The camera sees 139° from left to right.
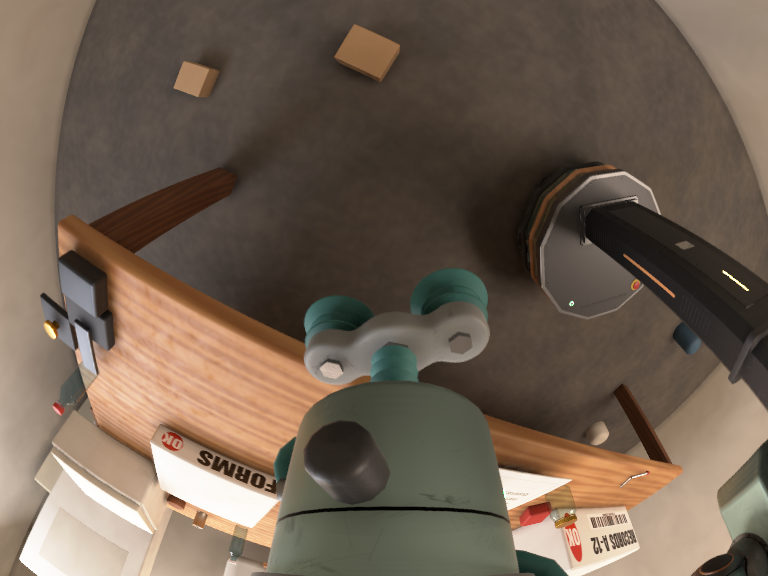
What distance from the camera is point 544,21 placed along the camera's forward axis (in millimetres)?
724

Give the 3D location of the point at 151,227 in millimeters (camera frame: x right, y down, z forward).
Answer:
(-578, -150, 627)

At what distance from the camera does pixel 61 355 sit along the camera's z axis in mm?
1493

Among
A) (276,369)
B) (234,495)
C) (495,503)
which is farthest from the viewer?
(234,495)

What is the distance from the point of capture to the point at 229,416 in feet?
1.936

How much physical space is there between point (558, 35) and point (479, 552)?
1324 mm

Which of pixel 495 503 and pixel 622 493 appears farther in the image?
pixel 622 493

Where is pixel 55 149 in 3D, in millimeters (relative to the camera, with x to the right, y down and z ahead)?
(-1735, -731, 890)

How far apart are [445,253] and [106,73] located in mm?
1732

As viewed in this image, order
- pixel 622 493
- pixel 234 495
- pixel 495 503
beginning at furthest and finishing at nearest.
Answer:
pixel 622 493, pixel 234 495, pixel 495 503

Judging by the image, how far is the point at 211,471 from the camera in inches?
24.71

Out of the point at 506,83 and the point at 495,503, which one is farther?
the point at 506,83

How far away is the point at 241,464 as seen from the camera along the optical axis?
69.1 centimetres

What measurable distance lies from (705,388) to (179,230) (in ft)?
12.681

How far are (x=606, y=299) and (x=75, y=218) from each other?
1.570 metres

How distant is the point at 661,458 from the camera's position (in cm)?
106.2

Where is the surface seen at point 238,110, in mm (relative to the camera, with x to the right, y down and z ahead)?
(-523, -638, 927)

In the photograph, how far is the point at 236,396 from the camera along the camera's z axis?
552mm

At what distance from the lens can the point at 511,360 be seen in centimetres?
145.8

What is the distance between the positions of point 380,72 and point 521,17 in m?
0.566

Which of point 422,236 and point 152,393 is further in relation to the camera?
point 422,236

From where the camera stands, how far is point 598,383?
1.565 metres

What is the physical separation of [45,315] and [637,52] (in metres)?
2.141
